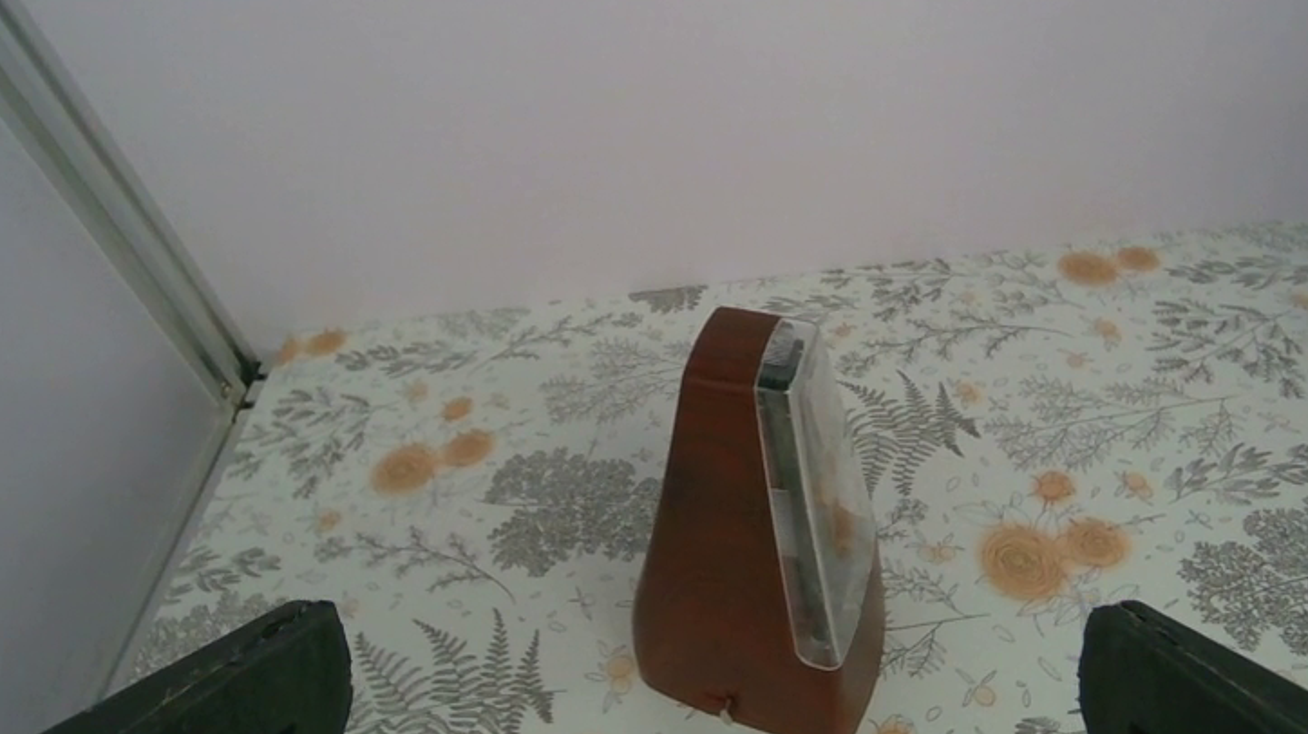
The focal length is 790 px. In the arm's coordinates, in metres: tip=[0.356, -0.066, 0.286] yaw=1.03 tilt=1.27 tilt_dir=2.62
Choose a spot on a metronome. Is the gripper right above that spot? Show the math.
Metronome: at (758, 597)
Spot straight below the gripper: below the image
Gap right in the image: about 0.003 m
Gap up in the image: about 0.113 m
Image right, in the arm's axes = (cos(yaw), sin(yaw)) = (cos(1.03), sin(1.03)) = (0.515, 0.857)
Image up, in the arm's axes = (-sin(yaw), cos(yaw)) = (-0.857, 0.515)
Move = gap right * image right + gap up * image up = 0.003 * (0.515, 0.857) + 0.113 * (-0.857, 0.515) = (-0.095, 0.061) m
Target = tip + move = (0.356, -0.066) + (-0.095, 0.061) = (0.261, -0.005) m
Distance to move = sqrt((-0.095)^2 + 0.061^2) = 0.113 m
Lined up (within 0.02 m)? 0.113 >= 0.02, so no
